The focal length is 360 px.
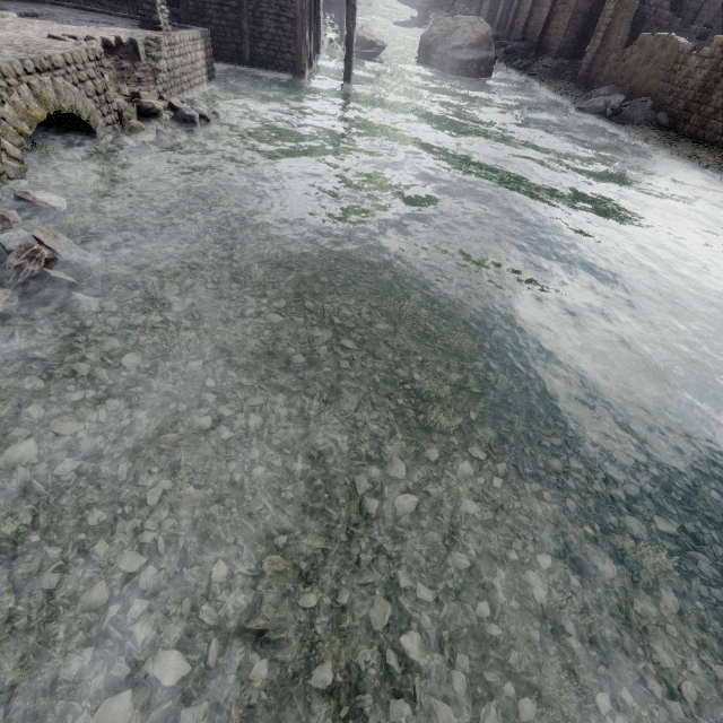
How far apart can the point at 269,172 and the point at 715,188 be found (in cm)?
1704

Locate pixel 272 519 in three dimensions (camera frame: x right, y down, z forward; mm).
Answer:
(-867, 1540, 3533)

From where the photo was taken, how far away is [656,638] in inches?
134

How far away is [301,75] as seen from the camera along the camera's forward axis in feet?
57.3

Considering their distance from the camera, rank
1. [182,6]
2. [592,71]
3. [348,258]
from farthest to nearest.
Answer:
[592,71] → [182,6] → [348,258]

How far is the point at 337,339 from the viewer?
218 inches

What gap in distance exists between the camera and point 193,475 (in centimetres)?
368

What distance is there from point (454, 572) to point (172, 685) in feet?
8.04

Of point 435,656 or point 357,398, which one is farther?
point 357,398

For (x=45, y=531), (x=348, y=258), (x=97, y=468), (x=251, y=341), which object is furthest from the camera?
(x=348, y=258)

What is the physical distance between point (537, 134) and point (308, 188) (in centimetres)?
1591

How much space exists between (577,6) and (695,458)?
37083mm

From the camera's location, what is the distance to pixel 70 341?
449 cm

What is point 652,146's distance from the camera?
1762cm

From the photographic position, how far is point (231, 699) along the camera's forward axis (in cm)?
261

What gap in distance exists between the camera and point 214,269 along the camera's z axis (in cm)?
611

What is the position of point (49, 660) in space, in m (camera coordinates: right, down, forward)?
(-2.22, 2.12, 2.57)

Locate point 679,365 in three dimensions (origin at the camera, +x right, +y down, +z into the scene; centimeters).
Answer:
(578, 7, 657)

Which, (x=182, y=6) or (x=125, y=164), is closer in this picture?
(x=125, y=164)

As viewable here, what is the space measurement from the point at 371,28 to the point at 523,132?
18214 millimetres

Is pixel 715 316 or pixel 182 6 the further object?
pixel 182 6

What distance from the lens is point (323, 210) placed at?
8477 mm

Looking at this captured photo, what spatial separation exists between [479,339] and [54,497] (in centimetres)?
583
